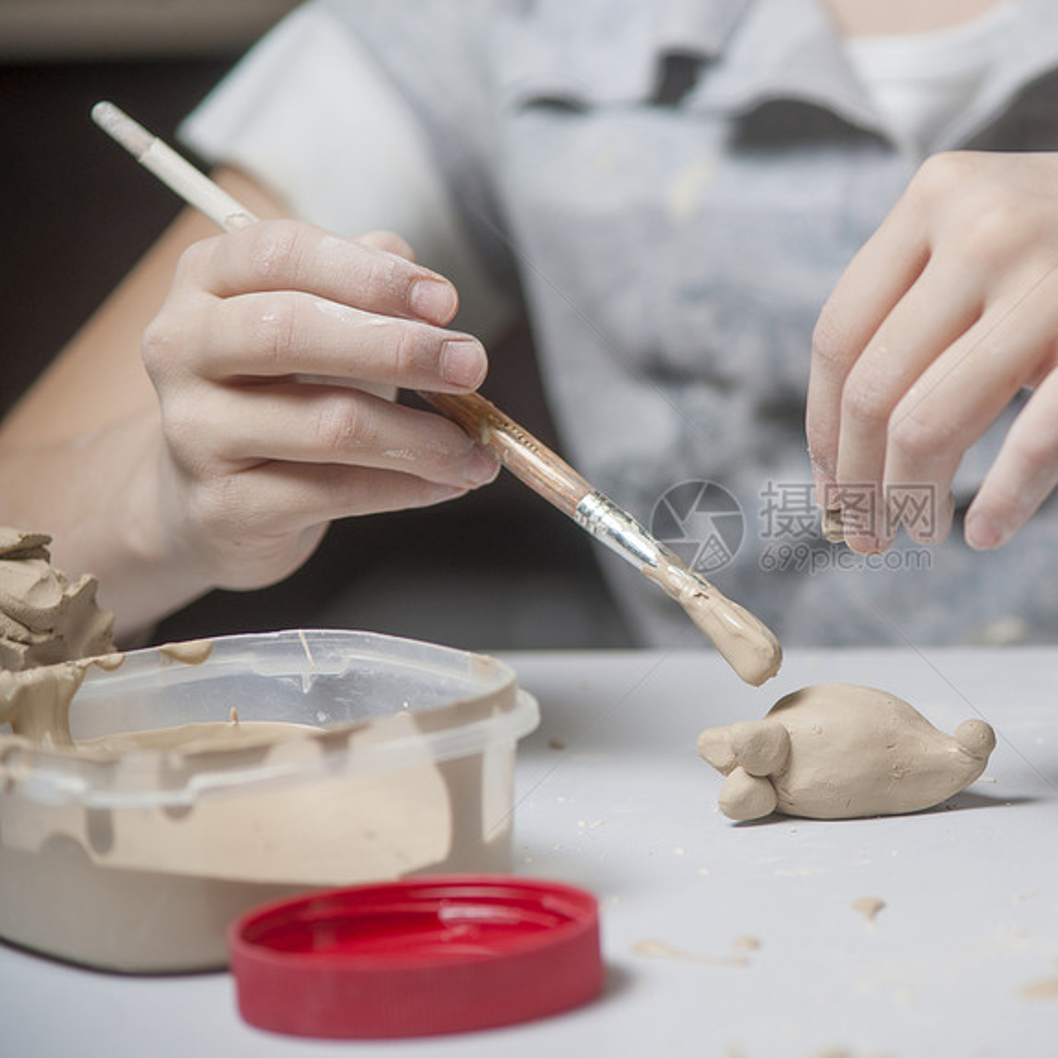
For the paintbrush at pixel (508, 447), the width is 1.0 cm.
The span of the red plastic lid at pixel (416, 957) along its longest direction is 6.7 cm.
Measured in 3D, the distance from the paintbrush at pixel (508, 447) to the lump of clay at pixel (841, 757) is 11.4 cm.
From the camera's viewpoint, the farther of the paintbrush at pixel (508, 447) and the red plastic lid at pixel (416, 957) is the paintbrush.
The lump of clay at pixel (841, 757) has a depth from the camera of 44.1 cm.
